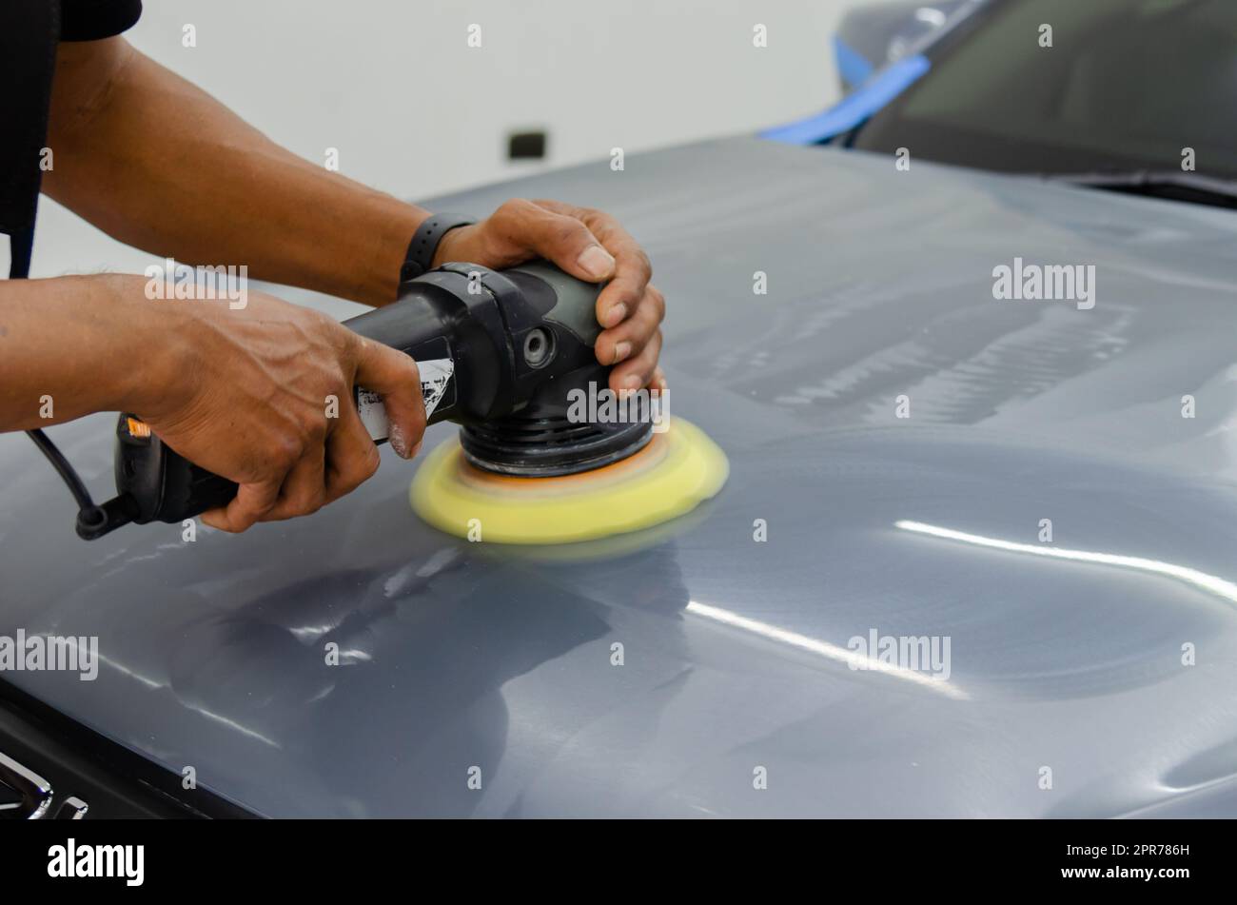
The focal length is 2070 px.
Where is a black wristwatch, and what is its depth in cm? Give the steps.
Location: (428, 243)
Endpoints: (400, 281), (453, 214)
Size in the image = sqrt((453 - 400)**2 + (281 - 214)**2) = 85 px
True size ~ 5.2 cm
Distance = focal length * true size / size in the image = 2070 * 5.2 / 85 = 126.6 cm
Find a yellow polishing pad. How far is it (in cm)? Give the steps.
Location: (570, 495)
Endpoints: (412, 507), (726, 475)
Size in the image = sqrt((726 - 412)**2 + (507 - 475)**2) = 316 px
True size ~ 17.3 cm
Distance = focal length * true size / size in the image = 2070 * 17.3 / 316 = 113.3 cm
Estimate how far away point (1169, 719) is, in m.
0.94
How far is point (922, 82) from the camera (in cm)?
174.8
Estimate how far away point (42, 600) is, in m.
1.09
